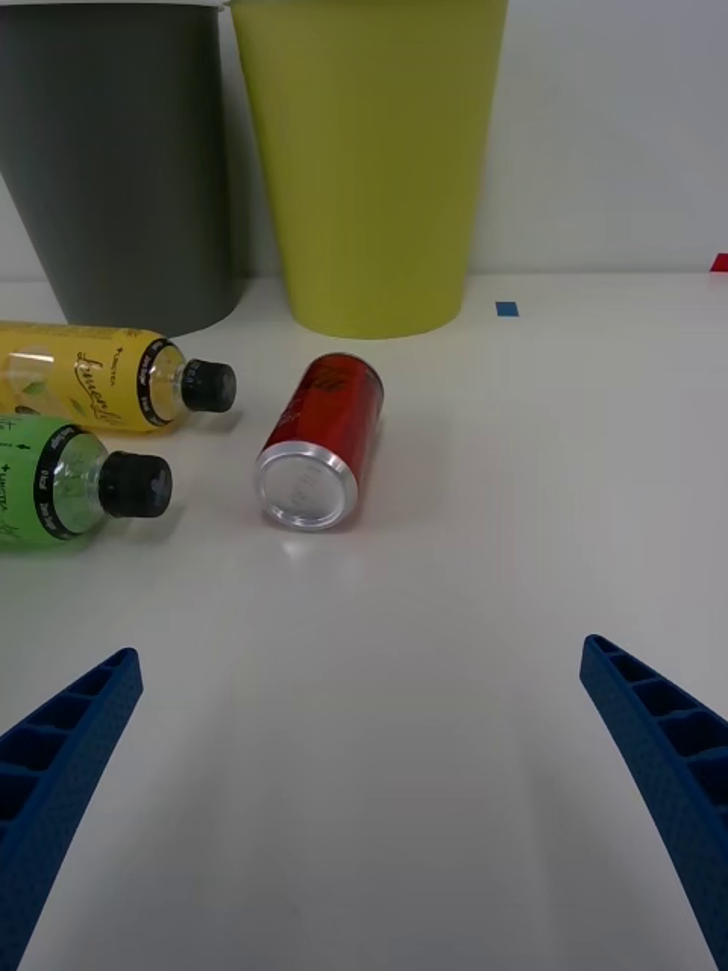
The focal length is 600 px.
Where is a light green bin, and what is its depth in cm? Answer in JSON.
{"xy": [372, 160], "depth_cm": 40.8}
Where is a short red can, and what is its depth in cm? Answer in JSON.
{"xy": [319, 442], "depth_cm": 27.5}
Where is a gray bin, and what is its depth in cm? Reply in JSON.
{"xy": [123, 160], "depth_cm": 42.5}
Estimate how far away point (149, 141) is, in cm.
42.6
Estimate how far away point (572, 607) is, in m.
0.257
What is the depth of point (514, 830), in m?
0.185
